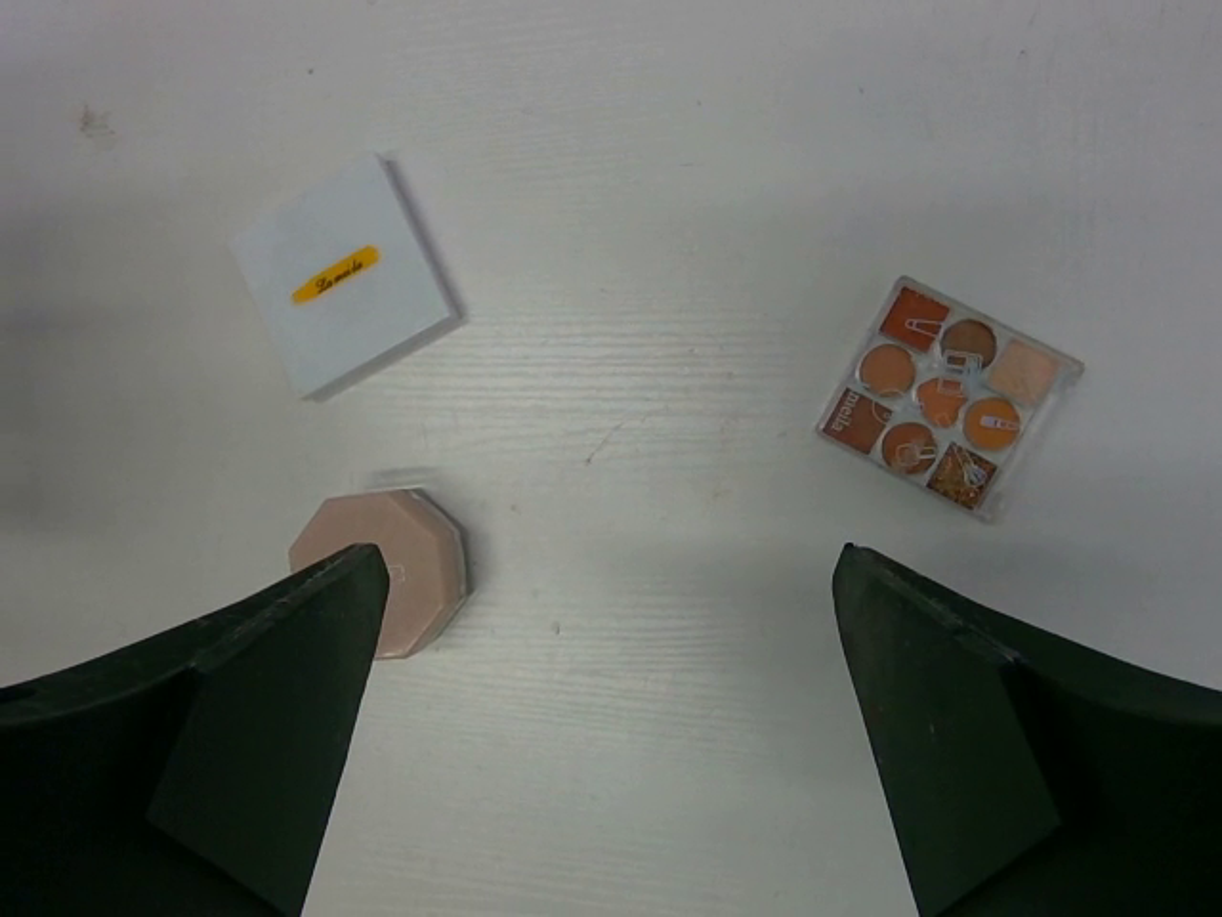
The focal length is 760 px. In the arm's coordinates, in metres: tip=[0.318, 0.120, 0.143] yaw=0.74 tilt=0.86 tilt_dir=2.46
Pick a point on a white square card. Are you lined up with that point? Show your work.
White square card: pixel (346, 276)
Going straight down, the gripper lands at: (673, 506)
Offset right in the image ≈ -0.130 m
Offset up in the image ≈ 0.092 m
Image right, in the arm's axes = (cos(yaw), sin(yaw)) = (cos(0.74), sin(0.74)) = (0.738, 0.674)
Image up, in the arm's axes = (-sin(yaw), cos(yaw)) = (-0.674, 0.738)
Move = offset right × image right + offset up × image up = -0.130 × (0.738, 0.674) + 0.092 × (-0.674, 0.738) = (-0.158, -0.020) m
New position = tip + move = (0.318, 0.120) + (-0.158, -0.020) = (0.160, 0.100) m
Length of the move = √((-0.158)² + (-0.020)²) = 0.159 m
Lined up (within 0.02 m)? 0.159 ≥ 0.02, so no
